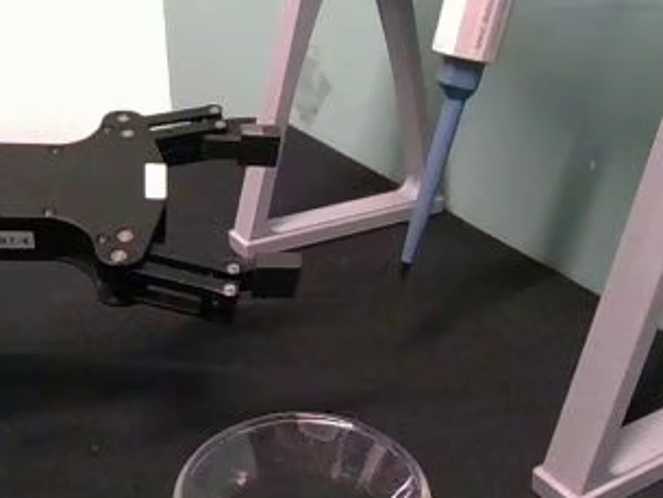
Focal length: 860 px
Operator: How much farther away does pixel (435, 85) sit than pixel (1, 462)?
[A] 13.3 centimetres
[B] 24.7 centimetres
Robot: B
Operator: Taking 81 centimetres as the threshold, is pixel (398, 355) beyond it from the camera?
[A] Yes
[B] No
Robot: B
Operator: Pixel (629, 42) and pixel (44, 77): how much farther off is the second one?
[A] 51.9 centimetres
[B] 32.1 centimetres
[C] 19.9 centimetres
Robot: A
Operator: How far are pixel (1, 462) and pixel (172, 390) from each other?
[A] 5.8 centimetres
[B] 13.7 centimetres
[C] 3.8 centimetres
[D] 8.9 centimetres
Robot: D
